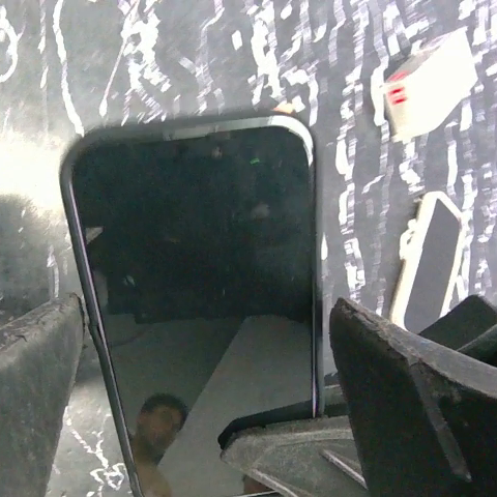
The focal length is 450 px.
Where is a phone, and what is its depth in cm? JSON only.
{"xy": [188, 191], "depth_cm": 12.5}
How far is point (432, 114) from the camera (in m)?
0.40
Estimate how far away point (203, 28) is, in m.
0.29
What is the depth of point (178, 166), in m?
0.12
